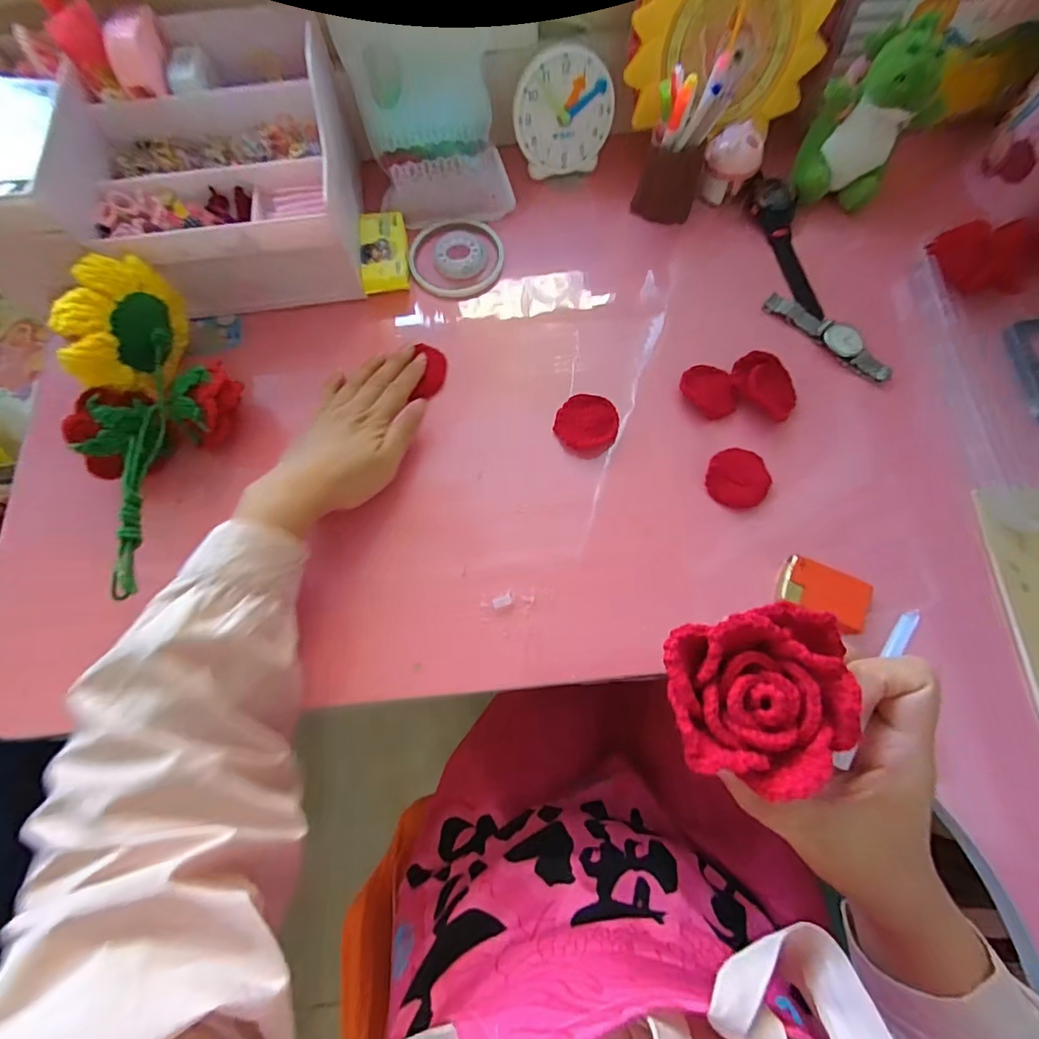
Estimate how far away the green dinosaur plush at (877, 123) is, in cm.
42.0
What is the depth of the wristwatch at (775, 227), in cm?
44.9
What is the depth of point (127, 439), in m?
0.325
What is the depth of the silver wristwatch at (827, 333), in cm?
41.4
